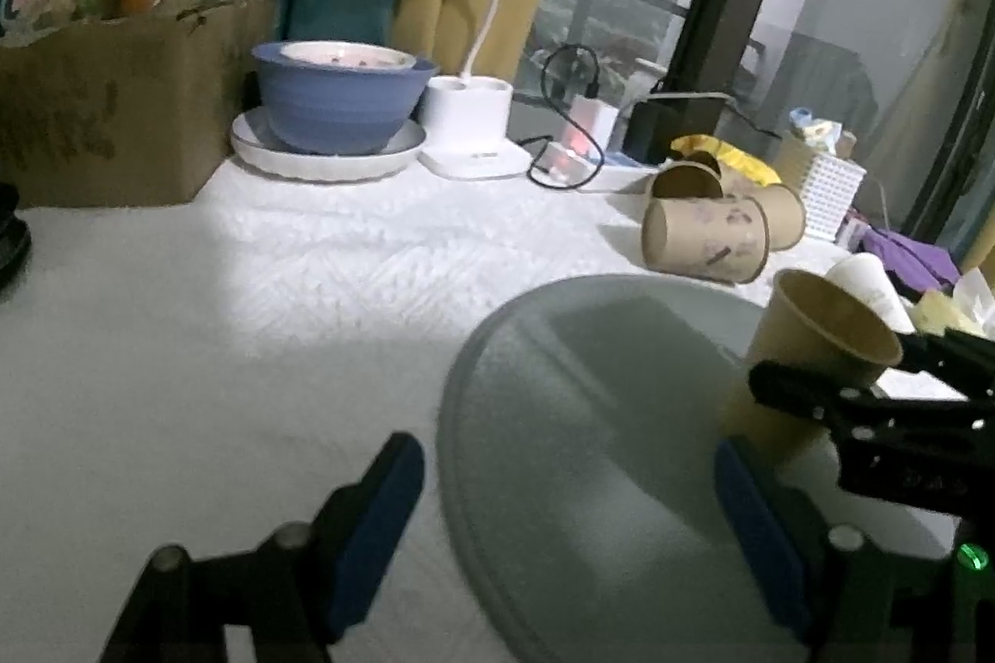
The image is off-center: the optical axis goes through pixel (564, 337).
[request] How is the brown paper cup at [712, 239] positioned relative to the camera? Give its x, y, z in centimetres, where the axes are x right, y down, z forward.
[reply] [10.7, -5.8, 33.0]
